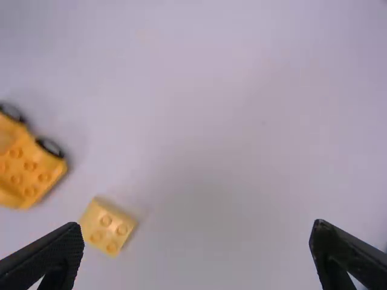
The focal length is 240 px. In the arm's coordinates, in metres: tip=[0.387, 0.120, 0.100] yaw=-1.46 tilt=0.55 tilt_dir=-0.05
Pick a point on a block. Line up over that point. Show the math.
Block: pixel (107, 226)
Going straight down, the gripper lands at: (182, 197)
Offset right in the picture ≈ -0.065 m
Offset up in the picture ≈ -0.022 m
Picture right, in the arm's axes = (cos(yaw), sin(yaw)) = (cos(-1.46), sin(-1.46)) = (0.111, -0.994)
Picture up, in the arm's axes = (-sin(yaw), cos(yaw)) = (0.994, 0.111)
Move = offset right * picture right + offset up * picture up = -0.065 * (0.111, -0.994) + (-0.022) * (0.994, 0.111) = (-0.029, 0.062) m
Target = tip + move = (0.387, 0.120) + (-0.029, 0.062) = (0.358, 0.182) m
Length of the move = sqrt((-0.029)^2 + 0.062^2) = 0.068 m
Lined up to begin with (within 0.02 m)? 0.068 >= 0.02, so no
